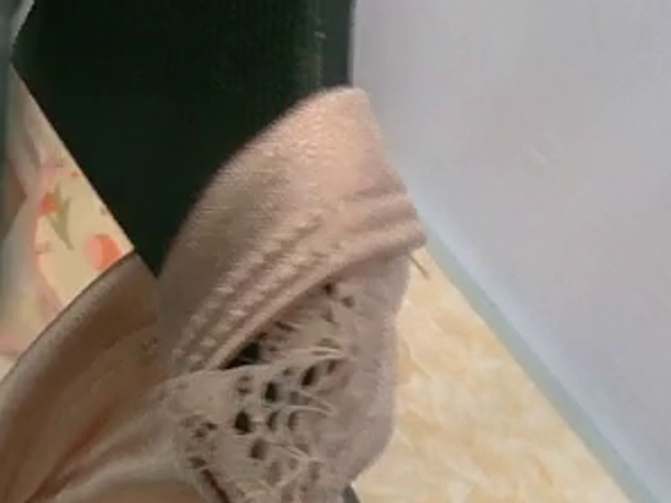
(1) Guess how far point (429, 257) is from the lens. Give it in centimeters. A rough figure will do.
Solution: The camera is 66 cm from point (429, 257).
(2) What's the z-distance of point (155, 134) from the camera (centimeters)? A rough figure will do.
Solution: Roughly 11 cm from the viewpoint.
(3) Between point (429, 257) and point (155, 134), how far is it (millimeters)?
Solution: About 556 mm apart.
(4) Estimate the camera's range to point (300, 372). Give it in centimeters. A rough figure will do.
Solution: 10 cm, roughly.
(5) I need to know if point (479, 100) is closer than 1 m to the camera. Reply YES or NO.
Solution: YES.
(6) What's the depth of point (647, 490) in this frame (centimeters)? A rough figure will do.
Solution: I'd say 59 cm.
